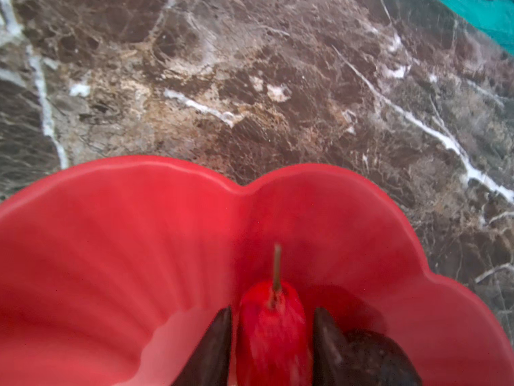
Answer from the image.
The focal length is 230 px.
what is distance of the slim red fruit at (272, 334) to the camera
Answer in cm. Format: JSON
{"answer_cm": 7.9}
